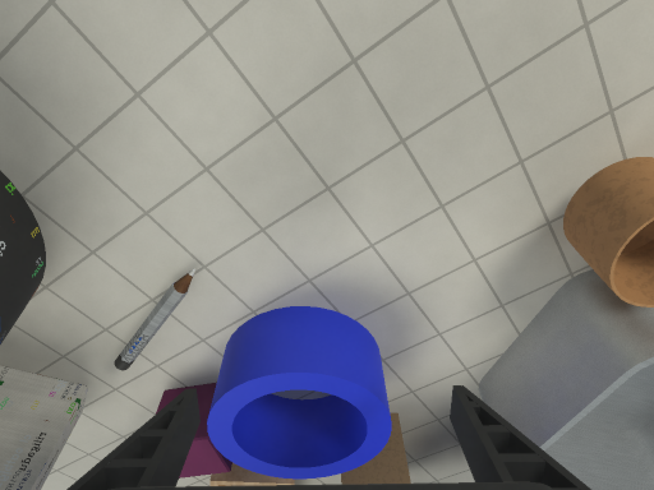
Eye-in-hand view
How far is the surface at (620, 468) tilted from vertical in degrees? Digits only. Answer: 0
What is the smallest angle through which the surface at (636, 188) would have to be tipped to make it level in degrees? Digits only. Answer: 89
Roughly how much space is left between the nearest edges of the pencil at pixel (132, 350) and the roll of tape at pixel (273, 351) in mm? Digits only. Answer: 38
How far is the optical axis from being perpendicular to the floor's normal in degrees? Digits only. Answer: 56
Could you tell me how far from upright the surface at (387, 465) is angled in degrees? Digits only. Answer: 0
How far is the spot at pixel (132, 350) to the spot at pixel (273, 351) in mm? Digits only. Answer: 95
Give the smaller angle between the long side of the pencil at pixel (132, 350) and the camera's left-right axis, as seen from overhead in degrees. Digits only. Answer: 52
